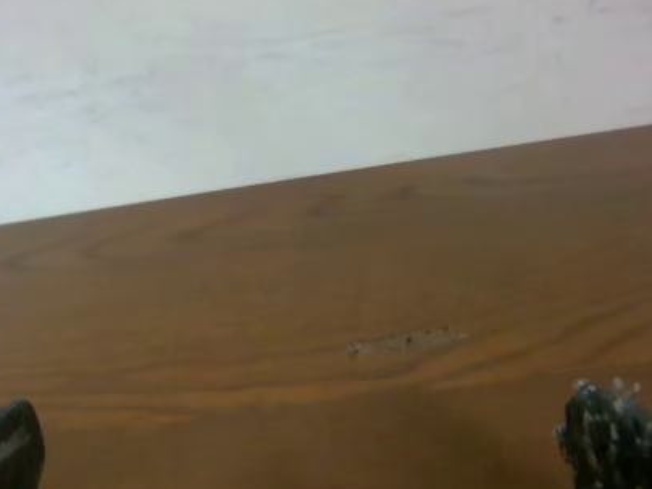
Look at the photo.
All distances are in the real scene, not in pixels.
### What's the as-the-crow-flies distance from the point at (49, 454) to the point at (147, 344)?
10cm

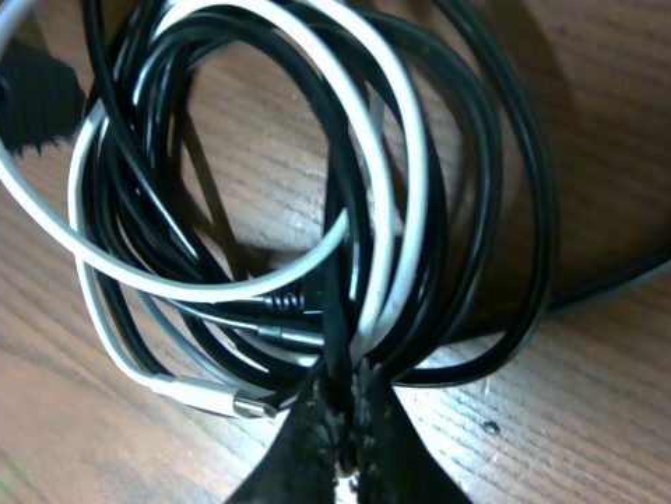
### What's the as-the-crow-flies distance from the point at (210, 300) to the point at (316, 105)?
5cm

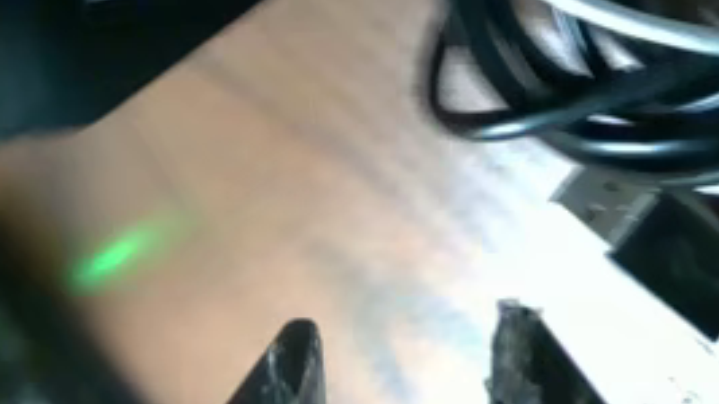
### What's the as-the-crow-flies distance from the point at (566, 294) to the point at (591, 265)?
1cm

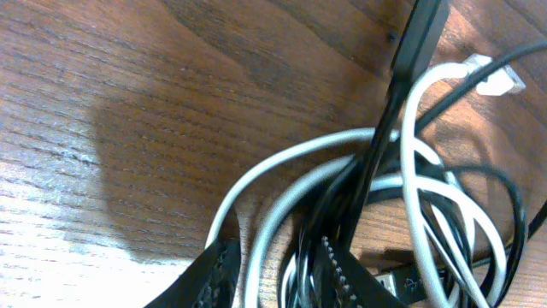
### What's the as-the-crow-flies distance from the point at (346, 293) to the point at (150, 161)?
6cm

